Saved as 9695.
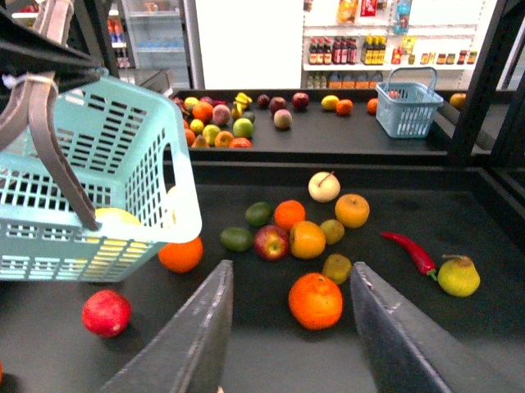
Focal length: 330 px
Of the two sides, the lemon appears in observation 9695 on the right.
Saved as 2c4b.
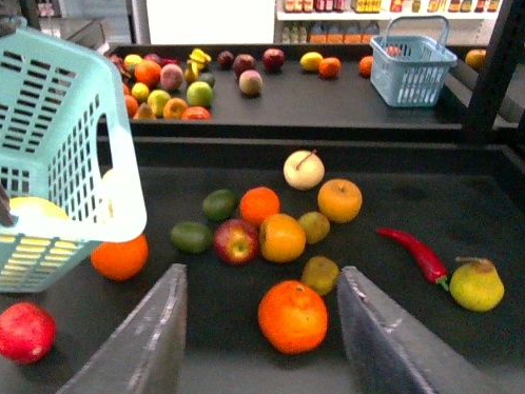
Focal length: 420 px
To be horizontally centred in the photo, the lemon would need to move left.
